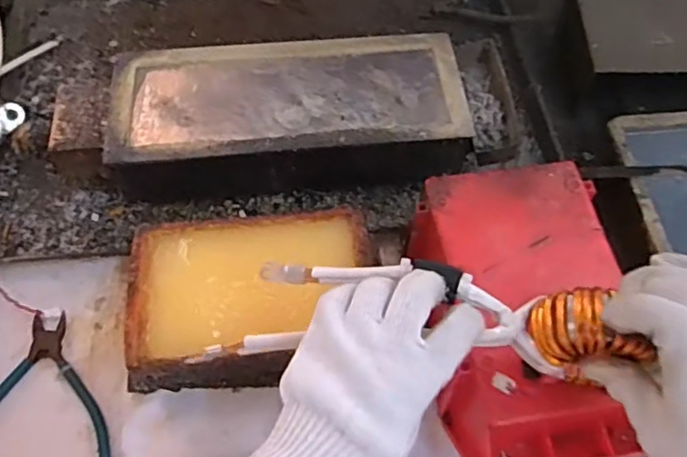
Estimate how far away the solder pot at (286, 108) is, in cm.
63.8
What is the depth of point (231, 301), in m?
0.51
